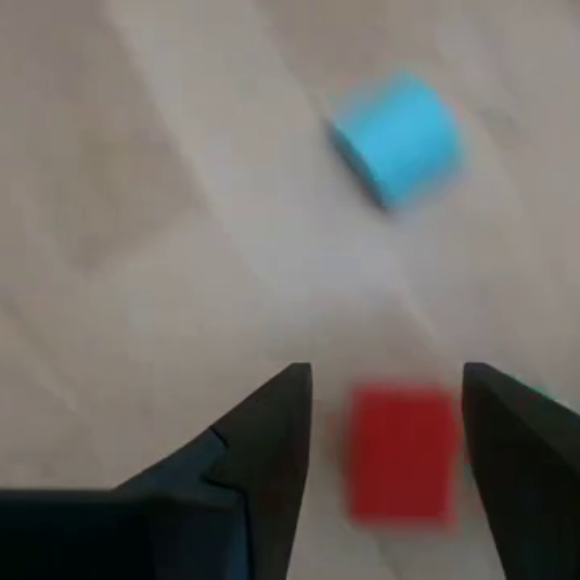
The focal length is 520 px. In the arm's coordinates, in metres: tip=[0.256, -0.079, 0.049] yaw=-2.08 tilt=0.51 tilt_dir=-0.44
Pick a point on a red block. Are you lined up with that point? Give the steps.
Red block: at (405, 437)
Spot straight below the gripper: (376, 378)
Offset right in the image ≈ 0.007 m
Offset up in the image ≈ -0.016 m
Image right, in the arm's axes = (cos(yaw), sin(yaw)) = (cos(-2.08), sin(-2.08)) = (-0.487, -0.873)
Image up, in the arm's axes = (-sin(yaw), cos(yaw)) = (0.873, -0.487)
Move = offset right * image right + offset up * image up = 0.007 * (-0.487, -0.873) + (-0.016) * (0.873, -0.487) = (-0.017, 0.002) m
Goal = tip + move = (0.256, -0.079) + (-0.017, 0.002) = (0.239, -0.077) m
Length of the move = sqrt((-0.017)^2 + 0.002^2) = 0.017 m
Lined up (within 0.02 m)? 0.017 < 0.02, so yes
